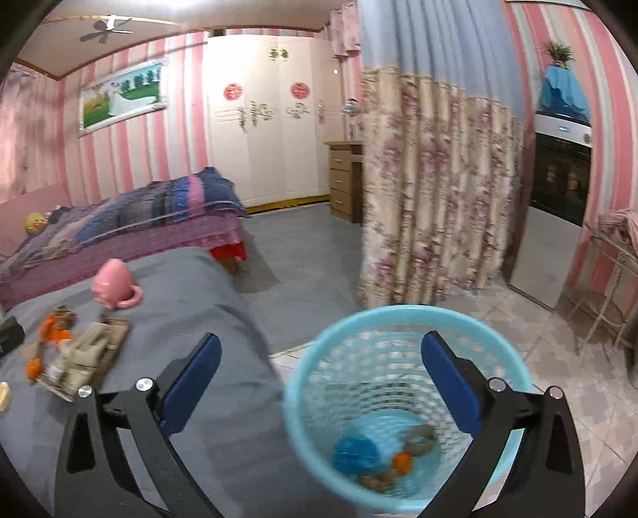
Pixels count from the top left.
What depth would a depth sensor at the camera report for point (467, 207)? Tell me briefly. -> Somewhere near 2.9 ft.
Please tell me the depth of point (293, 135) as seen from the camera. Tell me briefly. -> Estimated at 8.1 ft.
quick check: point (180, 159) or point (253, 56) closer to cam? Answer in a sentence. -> Point (253, 56) is in front.
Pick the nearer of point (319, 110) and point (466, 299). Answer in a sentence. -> The nearer one is point (466, 299).
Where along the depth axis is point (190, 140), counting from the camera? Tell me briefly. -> Looks like 8.1 ft.
